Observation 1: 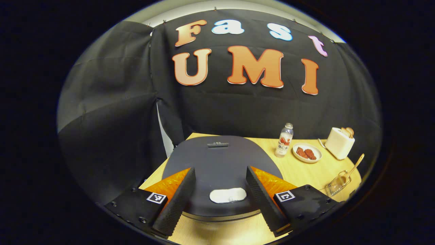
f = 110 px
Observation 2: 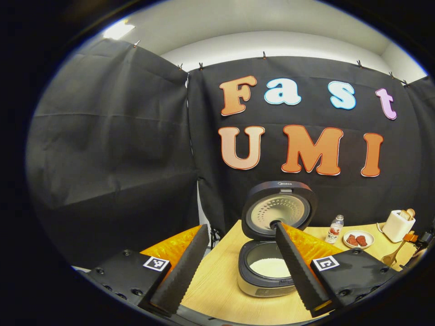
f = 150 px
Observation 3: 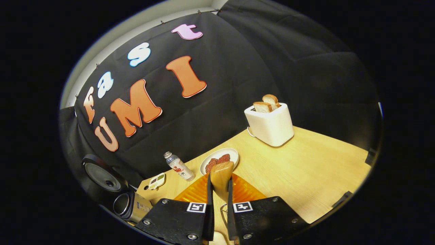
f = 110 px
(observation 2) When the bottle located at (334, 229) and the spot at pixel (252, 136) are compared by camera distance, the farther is the spot at pixel (252, 136).
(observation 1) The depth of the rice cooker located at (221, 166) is 185 mm.
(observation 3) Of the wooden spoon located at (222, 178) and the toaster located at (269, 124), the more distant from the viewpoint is the toaster.
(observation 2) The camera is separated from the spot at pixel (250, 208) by 380 mm.
